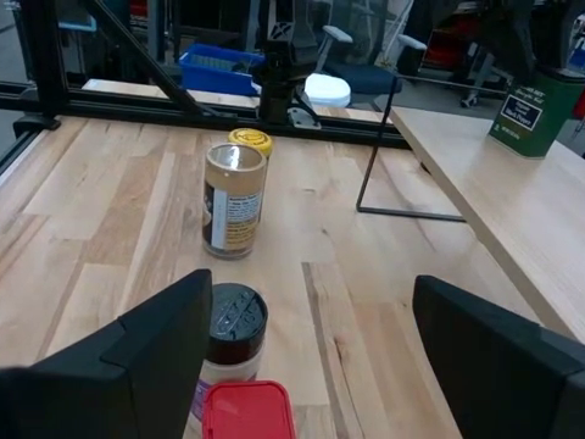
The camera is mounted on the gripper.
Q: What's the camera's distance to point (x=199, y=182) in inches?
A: 21.3 in
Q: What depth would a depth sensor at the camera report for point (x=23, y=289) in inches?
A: 13.5 in
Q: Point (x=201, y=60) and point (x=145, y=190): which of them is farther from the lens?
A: point (x=201, y=60)
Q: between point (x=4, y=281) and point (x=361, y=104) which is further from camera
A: point (x=361, y=104)
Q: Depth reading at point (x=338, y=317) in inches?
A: 15.2 in
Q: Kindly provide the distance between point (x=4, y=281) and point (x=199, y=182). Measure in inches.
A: 10.2 in
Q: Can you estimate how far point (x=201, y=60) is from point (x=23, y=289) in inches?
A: 81.1 in
